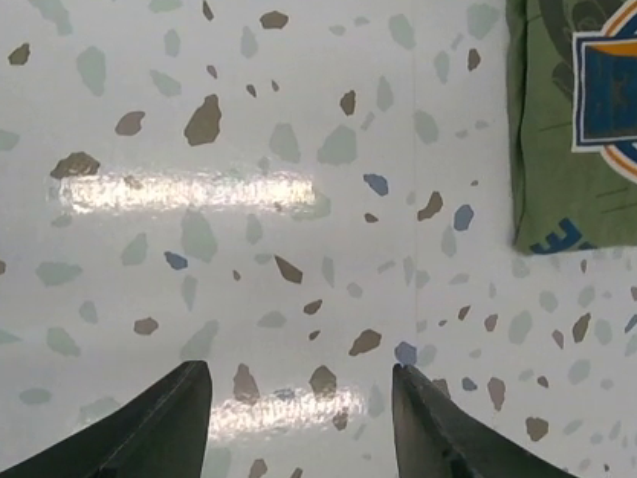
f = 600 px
Quick one: depth of the spot at x=610, y=162?
[a] 0.569 meters
[b] 0.984 meters
[c] 0.329 meters
[d] 1.703 meters
Answer: [c] 0.329 meters
How far away does the spot at x=526, y=251 sit from the point where this was shot?
[a] 0.151 meters
[b] 0.228 meters
[c] 0.343 meters
[d] 0.515 meters
Answer: [c] 0.343 meters
between the spot at x=32, y=385 and the spot at x=636, y=448 which is further from camera
[a] the spot at x=32, y=385
[b] the spot at x=636, y=448
Answer: [b] the spot at x=636, y=448
what is distance of the spot at x=439, y=350 to the camera
[a] 0.067 meters
[b] 0.148 meters
[c] 0.324 meters
[d] 0.031 meters
Answer: [c] 0.324 meters
Please tell me the depth of the spot at x=283, y=200 as seen from the camera.
[a] 0.972 meters
[b] 0.287 meters
[c] 1.789 meters
[d] 0.529 meters
Answer: [b] 0.287 meters
At what distance from the camera does the spot at x=278, y=51 appear?
[a] 0.443 meters
[b] 0.286 meters
[c] 0.120 meters
[d] 0.185 meters
Answer: [b] 0.286 meters
